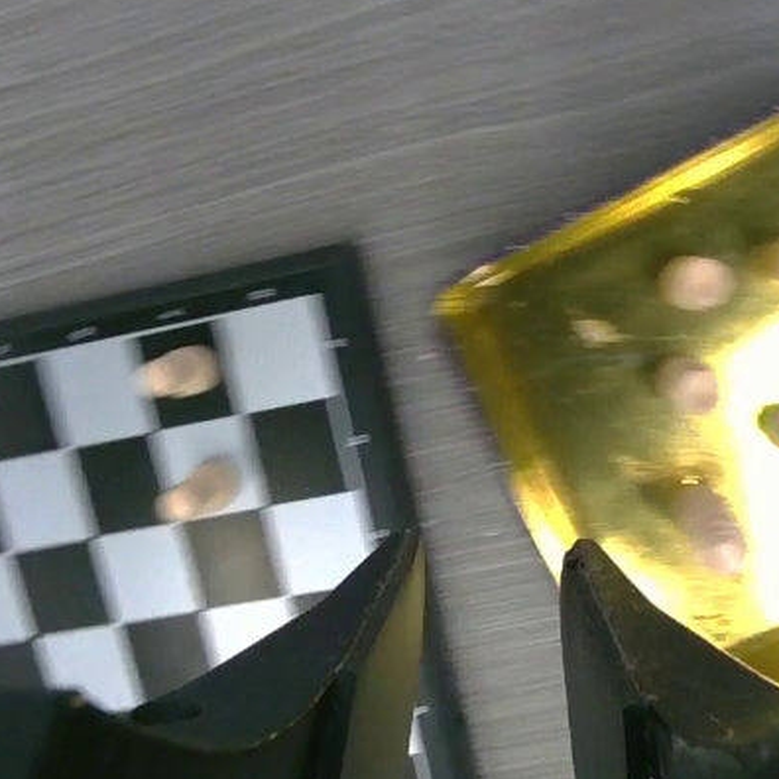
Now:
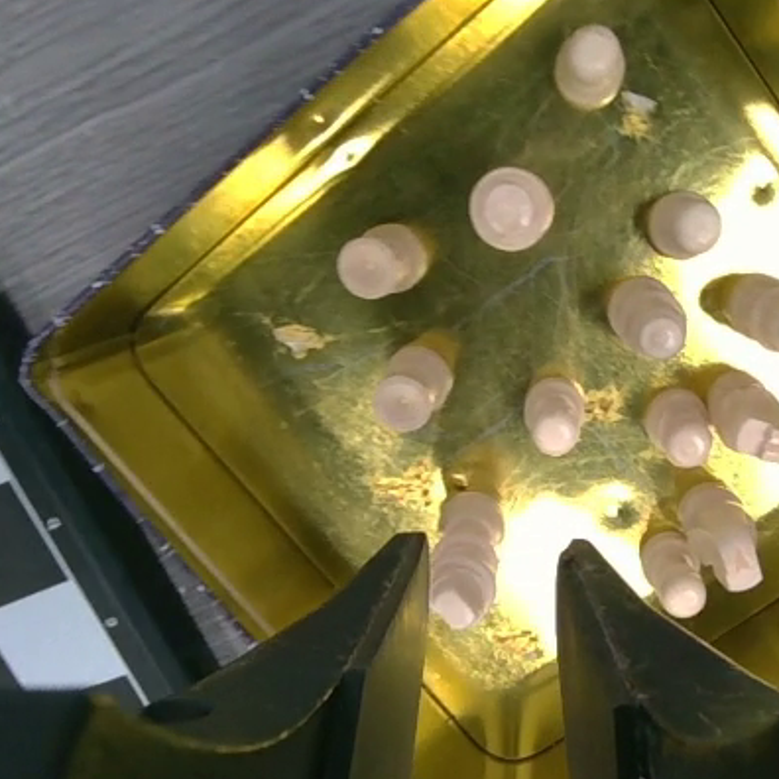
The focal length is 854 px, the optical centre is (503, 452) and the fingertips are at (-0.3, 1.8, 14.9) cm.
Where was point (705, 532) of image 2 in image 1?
out of view
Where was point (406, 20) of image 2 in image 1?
out of view
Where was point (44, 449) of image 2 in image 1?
[372, 376]
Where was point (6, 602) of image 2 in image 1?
[290, 500]
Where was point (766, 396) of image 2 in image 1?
out of view
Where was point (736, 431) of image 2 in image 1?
out of view
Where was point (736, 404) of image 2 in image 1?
out of view
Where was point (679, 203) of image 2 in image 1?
out of view
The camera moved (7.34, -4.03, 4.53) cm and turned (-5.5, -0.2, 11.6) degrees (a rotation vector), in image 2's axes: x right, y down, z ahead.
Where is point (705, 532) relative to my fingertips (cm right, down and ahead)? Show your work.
Same point in image 1: out of view, so can't triangulate
Estimated depth ≈ 20.6 cm
Right of the camera = (x − centre x) × depth / focal length = (705 − 503) × 20.6 / 854 = 4.9 cm
Down from the camera = (y − centre y) × depth / focal length = (532 − 452) × 20.6 / 854 = 1.9 cm
Offset = (right, down, depth) − fingertips = (4.9, 1.9, 20.6) − (-0.3, 1.8, 14.9) = (5.2, 0.1, 5.7) cm
Between the fingers? no
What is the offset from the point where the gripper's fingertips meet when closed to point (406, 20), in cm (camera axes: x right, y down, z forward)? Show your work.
Same point in image 1: out of view, so can't triangulate
Estimated depth ≈ 15.9 cm
Right of the camera = (x − centre x) × depth / focal length = (406 − 503) × 15.9 / 854 = -1.8 cm
Down from the camera = (y − centre y) × depth / focal length = (20 − 452) × 15.9 / 854 = -8.0 cm
Offset = (right, down, depth) − fingertips = (-1.8, -8.0, 15.9) − (-0.3, 1.8, 14.9) = (-1.5, -9.8, 1.0) cm
Between the fingers? no
